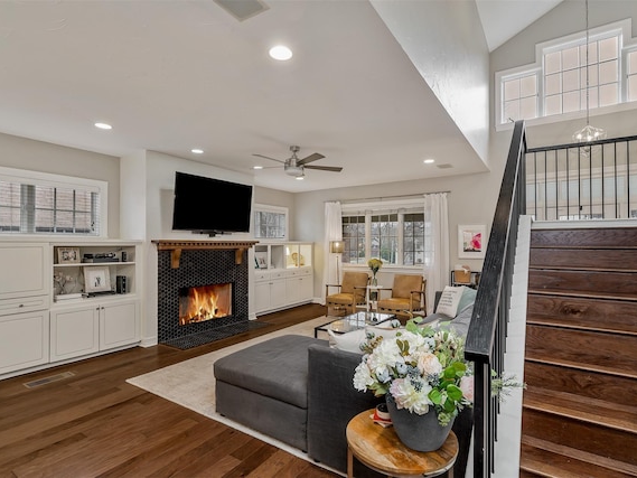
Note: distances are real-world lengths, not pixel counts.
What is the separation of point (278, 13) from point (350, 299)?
5.10 metres

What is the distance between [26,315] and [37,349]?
0.42 meters

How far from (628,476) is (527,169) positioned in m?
5.40

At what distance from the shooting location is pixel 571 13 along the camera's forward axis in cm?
535

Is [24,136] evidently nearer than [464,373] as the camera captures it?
No

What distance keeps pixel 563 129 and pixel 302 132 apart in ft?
14.6

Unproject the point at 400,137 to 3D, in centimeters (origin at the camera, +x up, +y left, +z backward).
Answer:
(120, -97, -397)

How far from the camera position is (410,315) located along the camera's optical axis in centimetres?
550

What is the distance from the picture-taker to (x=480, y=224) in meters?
5.95

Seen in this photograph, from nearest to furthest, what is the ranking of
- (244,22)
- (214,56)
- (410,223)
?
(244,22) → (214,56) → (410,223)

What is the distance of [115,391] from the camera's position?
3.36 metres

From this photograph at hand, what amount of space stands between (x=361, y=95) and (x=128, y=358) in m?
4.10

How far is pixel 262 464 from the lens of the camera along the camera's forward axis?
225 centimetres

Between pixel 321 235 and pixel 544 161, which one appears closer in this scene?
pixel 544 161

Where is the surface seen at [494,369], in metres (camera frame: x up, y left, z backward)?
(-0.54, -0.72, -1.37)

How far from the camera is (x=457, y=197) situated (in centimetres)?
621

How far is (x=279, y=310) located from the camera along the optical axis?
712 cm

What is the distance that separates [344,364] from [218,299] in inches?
171

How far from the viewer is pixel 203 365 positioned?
3.98m

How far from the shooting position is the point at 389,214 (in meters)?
7.13

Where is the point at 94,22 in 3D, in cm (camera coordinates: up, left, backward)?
(125, 129, -200)

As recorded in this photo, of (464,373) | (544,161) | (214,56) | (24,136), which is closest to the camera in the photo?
(464,373)
